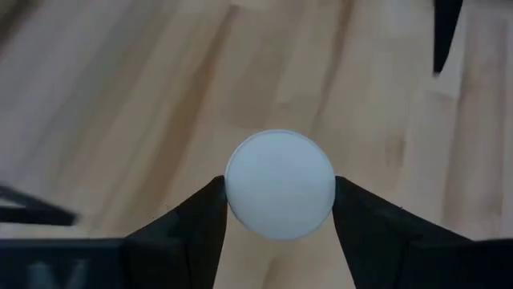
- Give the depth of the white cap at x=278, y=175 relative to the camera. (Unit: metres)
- About 0.102 m
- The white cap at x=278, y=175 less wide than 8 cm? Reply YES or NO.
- YES
